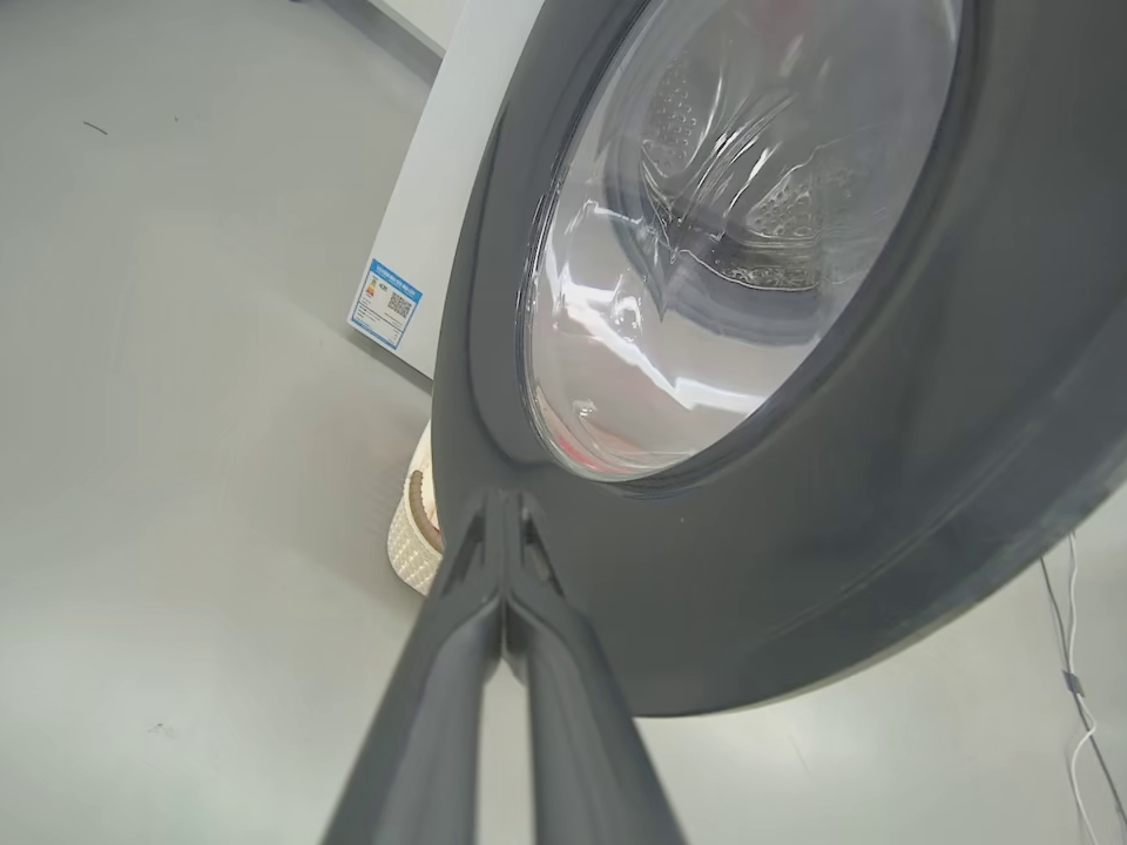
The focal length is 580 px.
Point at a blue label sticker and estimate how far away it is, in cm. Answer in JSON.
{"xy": [385, 309], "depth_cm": 61.1}
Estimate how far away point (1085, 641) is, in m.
1.15
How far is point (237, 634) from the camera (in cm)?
42.8
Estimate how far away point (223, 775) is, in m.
0.39
